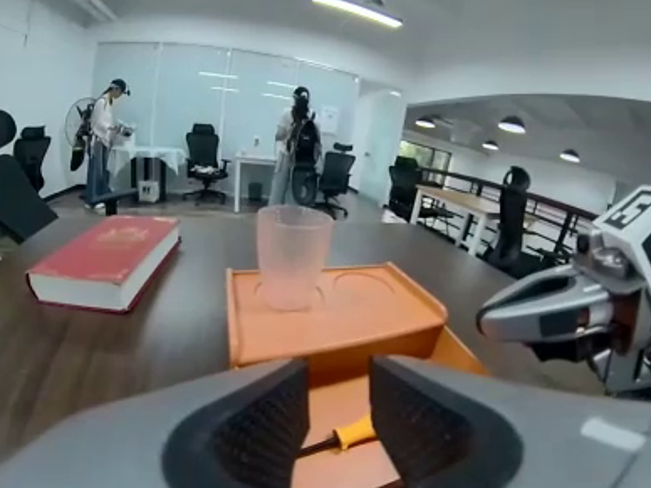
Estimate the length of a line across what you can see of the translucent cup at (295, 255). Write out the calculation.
Real size ≈ 11.3 cm
Edges: (295, 207), (295, 309)
Size in pixels = 309 − 207 = 102 px
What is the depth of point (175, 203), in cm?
301.7
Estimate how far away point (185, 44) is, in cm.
279.8
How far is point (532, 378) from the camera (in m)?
0.28
